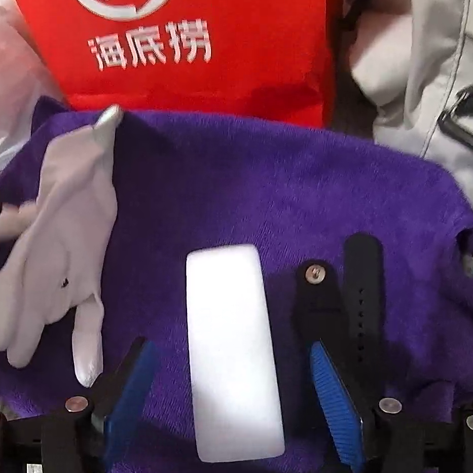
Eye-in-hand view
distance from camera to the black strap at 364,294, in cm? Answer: Maybe 15.5 cm.
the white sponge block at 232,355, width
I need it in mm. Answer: 28 mm wide.
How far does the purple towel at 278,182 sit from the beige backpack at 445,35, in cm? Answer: 14.2 cm or so.
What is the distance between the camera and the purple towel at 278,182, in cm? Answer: It's about 19.3 cm away.
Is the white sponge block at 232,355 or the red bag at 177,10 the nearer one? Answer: That's the white sponge block.
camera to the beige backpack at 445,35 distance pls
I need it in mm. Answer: It's roughly 103 mm from the lens.
